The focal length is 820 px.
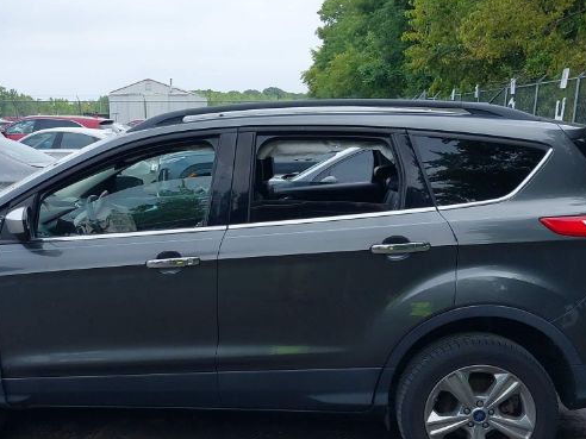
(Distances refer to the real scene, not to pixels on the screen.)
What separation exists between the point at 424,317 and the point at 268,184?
1029 millimetres

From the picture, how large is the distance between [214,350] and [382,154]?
134 cm

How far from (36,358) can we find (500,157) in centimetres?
261

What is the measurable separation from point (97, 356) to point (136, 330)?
0.85ft

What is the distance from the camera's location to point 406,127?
14.0ft

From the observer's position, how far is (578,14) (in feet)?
53.9

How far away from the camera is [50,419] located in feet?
16.1

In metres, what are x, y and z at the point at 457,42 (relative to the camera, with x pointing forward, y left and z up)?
(23.25, -4.47, 4.83)

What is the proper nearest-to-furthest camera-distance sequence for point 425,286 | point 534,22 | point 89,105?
point 425,286 < point 534,22 < point 89,105

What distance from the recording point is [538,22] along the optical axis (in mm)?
16555

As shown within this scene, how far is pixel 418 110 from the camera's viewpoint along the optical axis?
178 inches

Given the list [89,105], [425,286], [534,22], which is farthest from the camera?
[89,105]

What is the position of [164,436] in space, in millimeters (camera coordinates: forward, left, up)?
(4716, 753, -1280)

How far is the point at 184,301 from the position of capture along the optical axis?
411 centimetres

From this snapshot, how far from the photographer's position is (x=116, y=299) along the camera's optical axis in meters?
4.13

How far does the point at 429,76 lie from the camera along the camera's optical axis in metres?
32.4

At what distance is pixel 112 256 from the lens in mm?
4134

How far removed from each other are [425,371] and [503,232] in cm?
77

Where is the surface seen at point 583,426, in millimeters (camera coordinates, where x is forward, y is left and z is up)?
(5022, -1725, -1244)

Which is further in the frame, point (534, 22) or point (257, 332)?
point (534, 22)

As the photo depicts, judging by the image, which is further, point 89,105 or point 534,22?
point 89,105

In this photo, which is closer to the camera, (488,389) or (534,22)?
(488,389)

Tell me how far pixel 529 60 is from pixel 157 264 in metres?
18.1
